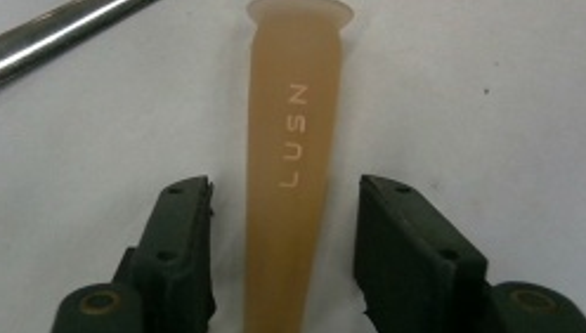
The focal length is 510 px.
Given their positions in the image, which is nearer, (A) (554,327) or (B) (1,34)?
(A) (554,327)

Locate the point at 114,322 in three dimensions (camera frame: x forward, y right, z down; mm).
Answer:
(61, -22, 19)

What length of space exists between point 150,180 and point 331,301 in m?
0.05

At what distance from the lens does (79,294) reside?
6.5cm

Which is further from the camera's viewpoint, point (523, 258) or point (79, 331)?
point (523, 258)

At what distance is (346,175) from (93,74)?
0.197 feet

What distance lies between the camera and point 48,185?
0.11m

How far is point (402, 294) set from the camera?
0.261 ft

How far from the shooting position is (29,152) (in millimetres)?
109

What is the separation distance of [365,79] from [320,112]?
0.067ft

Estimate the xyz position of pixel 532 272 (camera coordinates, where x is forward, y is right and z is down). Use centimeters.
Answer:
(11.4, 5.1, 2.3)

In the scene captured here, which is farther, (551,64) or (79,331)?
(551,64)

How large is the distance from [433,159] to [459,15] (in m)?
0.03

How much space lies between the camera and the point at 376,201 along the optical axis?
0.09 meters

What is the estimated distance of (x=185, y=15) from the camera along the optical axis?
11.3cm

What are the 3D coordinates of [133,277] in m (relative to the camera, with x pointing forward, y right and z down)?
(0.068, -0.022, 0.015)

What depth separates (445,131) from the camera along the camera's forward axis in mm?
115

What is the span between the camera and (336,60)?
10.2 centimetres

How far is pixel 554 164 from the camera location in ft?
0.38

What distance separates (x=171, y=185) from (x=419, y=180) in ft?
0.17
